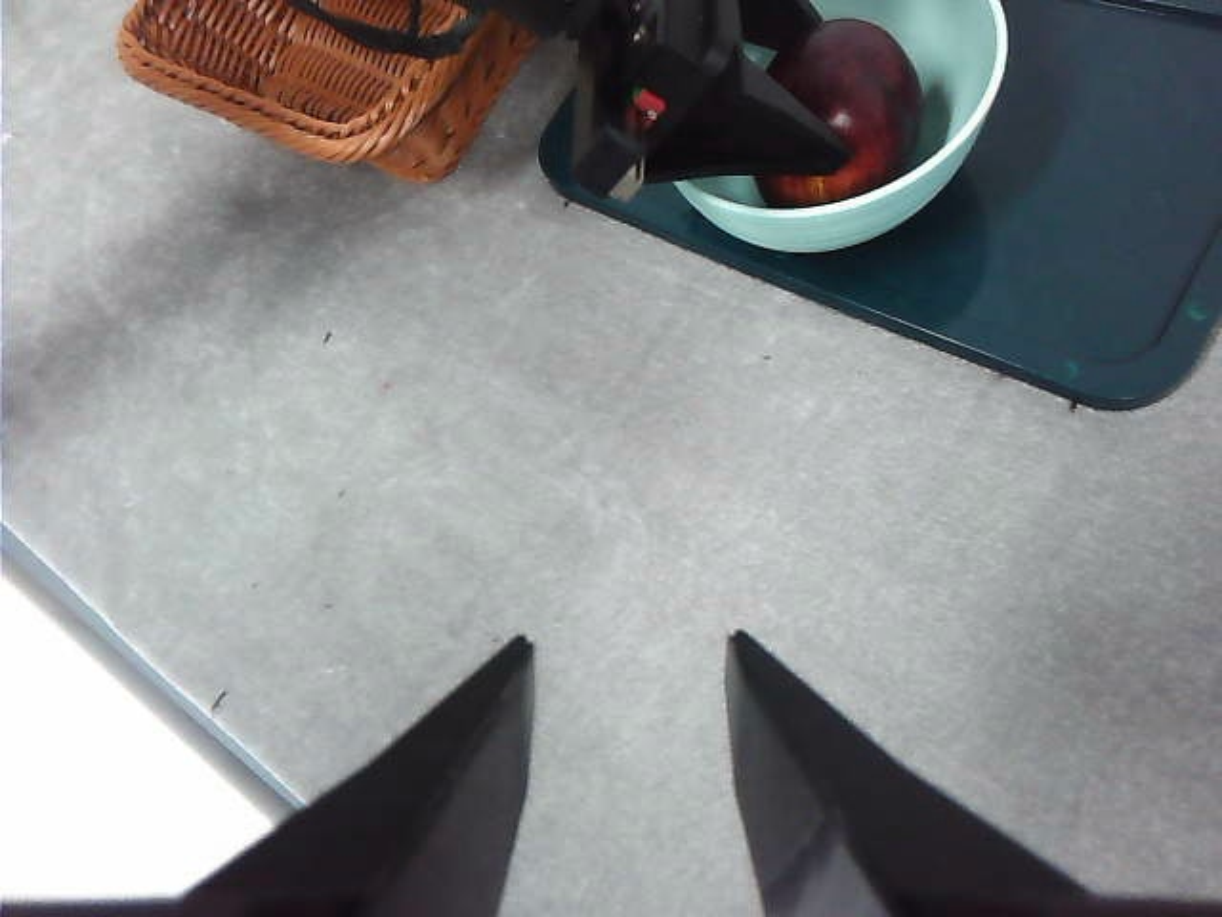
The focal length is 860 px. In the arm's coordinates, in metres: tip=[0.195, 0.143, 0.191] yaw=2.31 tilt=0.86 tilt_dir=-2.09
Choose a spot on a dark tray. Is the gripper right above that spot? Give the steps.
Dark tray: at (1062, 266)
Where the gripper would land: (806, 768)
Error right in the image ≈ 0.102 m
Error up in the image ≈ 0.160 m
Image right, in the arm's axes = (cos(yaw), sin(yaw)) = (cos(2.31), sin(2.31)) = (-0.674, 0.739)
Image up, in the arm's axes = (-sin(yaw), cos(yaw)) = (-0.739, -0.674)
Move = error right · image right + error up · image up = 0.102 · (-0.674, 0.739) + 0.160 · (-0.739, -0.674) = (-0.187, -0.032) m
New position = tip + move = (0.195, 0.143) + (-0.187, -0.032) = (0.008, 0.111) m
Length of the move = √((-0.187)² + (-0.032)²) = 0.190 m
Lined up (within 0.02 m)? 0.190 ≥ 0.02, so no
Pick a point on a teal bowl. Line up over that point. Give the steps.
Teal bowl: at (957, 39)
Where the gripper would land: (806, 768)
Error right in the image ≈ 0.077 m
Error up in the image ≈ 0.225 m
Image right, in the arm's axes = (cos(yaw), sin(yaw)) = (cos(2.31), sin(2.31)) = (-0.674, 0.739)
Image up, in the arm's axes = (-sin(yaw), cos(yaw)) = (-0.739, -0.674)
Move = error right · image right + error up · image up = 0.077 · (-0.674, 0.739) + 0.225 · (-0.739, -0.674) = (-0.218, -0.095) m
New position = tip + move = (0.195, 0.143) + (-0.218, -0.095) = (-0.023, 0.048) m
Length of the move = √((-0.218)² + (-0.095)²) = 0.238 m
Lined up before the move (within 0.02 m)? 0.238 ≥ 0.02, so no
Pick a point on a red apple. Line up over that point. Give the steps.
Red apple: at (846, 67)
Where the gripper would land: (806, 768)
Error right in the image ≈ 0.040 m
Error up in the image ≈ 0.204 m
Image right, in the arm's axes = (cos(yaw), sin(yaw)) = (cos(2.31), sin(2.31)) = (-0.674, 0.739)
Image up, in the arm's axes = (-sin(yaw), cos(yaw)) = (-0.739, -0.674)
Move = error right · image right + error up · image up = 0.040 · (-0.674, 0.739) + 0.204 · (-0.739, -0.674) = (-0.178, -0.108) m
New position = tip + move = (0.195, 0.143) + (-0.178, -0.108) = (0.017, 0.035) m
Length of the move = √((-0.178)² + (-0.108)²) = 0.208 m
Lined up before the move (within 0.02 m)? 0.208 ≥ 0.02, so no
